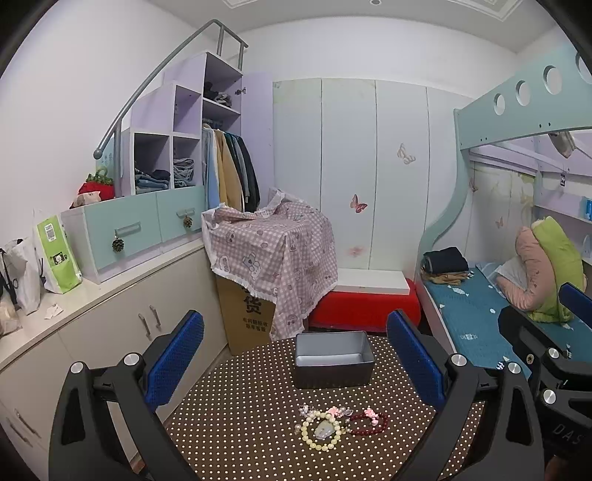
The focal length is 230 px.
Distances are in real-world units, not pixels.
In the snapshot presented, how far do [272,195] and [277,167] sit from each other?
0.234 m

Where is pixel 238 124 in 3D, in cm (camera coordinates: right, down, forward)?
(-45.4, -95.9, 154.9)

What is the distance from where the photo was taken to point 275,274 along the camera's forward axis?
1.033m

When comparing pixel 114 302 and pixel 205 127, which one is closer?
pixel 114 302

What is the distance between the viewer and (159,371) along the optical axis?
6.4cm

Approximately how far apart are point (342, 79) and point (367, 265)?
1.456 m

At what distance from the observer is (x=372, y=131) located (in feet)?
4.680

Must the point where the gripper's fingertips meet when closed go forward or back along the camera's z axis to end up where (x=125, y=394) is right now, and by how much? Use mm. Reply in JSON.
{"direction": "back", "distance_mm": 85}

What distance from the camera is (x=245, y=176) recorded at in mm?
1482

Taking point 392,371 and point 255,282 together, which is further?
point 255,282

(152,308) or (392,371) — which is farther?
(152,308)

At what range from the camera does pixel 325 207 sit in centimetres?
167.7

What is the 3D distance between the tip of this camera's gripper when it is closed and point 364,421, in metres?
0.321

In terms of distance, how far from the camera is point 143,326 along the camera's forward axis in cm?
71.7

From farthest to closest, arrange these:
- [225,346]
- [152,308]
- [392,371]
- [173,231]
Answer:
1. [225,346]
2. [173,231]
3. [152,308]
4. [392,371]

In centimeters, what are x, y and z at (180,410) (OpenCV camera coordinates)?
(-21.0, 29.4, 29.8)

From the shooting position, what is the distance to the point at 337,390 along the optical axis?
0.367m

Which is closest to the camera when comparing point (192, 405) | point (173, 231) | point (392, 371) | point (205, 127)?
point (192, 405)

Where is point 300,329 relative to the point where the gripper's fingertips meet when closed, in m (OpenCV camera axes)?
(0.020, 0.356, 0.931)

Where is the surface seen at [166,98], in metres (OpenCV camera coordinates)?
(-0.680, -0.779, 0.861)

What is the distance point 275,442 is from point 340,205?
1.557 metres

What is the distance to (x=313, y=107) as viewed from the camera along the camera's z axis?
1.470 meters

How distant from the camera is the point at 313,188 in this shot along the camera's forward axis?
1655mm

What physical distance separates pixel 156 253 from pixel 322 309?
3.554ft

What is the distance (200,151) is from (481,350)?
176.4 cm

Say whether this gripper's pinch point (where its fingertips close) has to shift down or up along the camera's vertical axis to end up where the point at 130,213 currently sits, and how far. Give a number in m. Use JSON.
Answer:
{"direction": "up", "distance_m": 0.177}

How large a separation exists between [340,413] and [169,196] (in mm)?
1084
